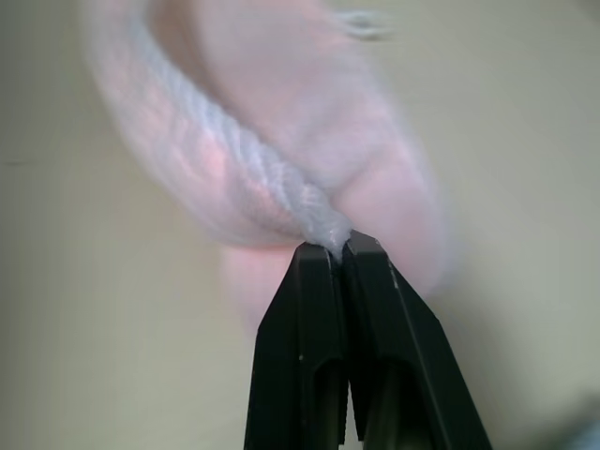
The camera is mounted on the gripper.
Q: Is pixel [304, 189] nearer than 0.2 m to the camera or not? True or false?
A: True
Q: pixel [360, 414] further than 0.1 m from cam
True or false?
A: False
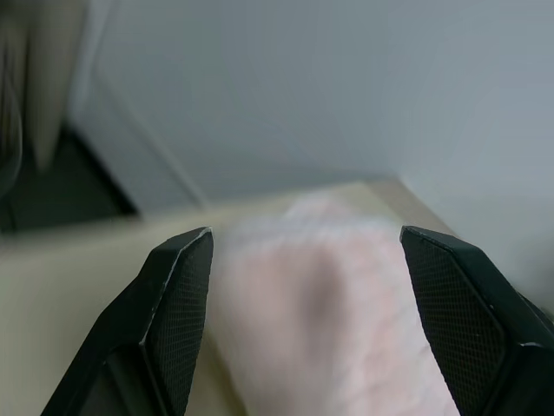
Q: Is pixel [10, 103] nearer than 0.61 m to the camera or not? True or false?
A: False
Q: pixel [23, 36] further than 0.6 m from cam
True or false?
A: True
